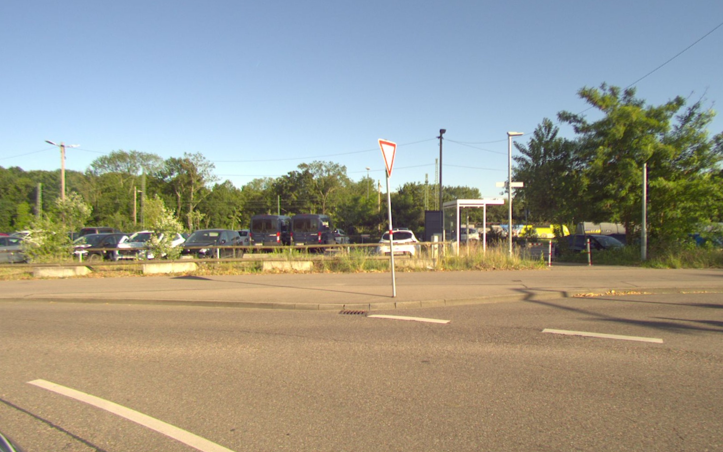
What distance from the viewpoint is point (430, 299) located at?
9437mm

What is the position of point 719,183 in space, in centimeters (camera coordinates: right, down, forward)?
(1276, -147, 1588)

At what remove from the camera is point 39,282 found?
15.5 m

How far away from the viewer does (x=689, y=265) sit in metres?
13.8

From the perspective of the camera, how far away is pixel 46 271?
16.5m

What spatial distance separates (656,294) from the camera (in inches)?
392

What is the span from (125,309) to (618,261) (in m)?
15.0

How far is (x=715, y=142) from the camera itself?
1618 cm

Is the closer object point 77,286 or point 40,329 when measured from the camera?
point 40,329

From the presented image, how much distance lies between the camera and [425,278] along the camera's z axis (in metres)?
13.2

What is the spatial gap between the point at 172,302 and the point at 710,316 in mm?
10309

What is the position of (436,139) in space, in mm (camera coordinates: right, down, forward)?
(5730, -6388, 35041)

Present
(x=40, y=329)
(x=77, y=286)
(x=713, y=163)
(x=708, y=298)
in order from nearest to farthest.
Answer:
(x=40, y=329)
(x=708, y=298)
(x=77, y=286)
(x=713, y=163)

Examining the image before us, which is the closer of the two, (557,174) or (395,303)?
(395,303)

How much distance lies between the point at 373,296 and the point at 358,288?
1361mm

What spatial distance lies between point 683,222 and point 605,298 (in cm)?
896

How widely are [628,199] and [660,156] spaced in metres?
2.03

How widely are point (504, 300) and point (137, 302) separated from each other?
8.12m

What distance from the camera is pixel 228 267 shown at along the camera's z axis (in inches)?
660

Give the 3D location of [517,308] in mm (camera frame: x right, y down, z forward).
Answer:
(2968, 1532, 8628)

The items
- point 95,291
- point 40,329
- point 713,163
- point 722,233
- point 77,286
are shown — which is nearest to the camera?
point 40,329

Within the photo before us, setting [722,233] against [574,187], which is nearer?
[722,233]

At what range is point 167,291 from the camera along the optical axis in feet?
39.9
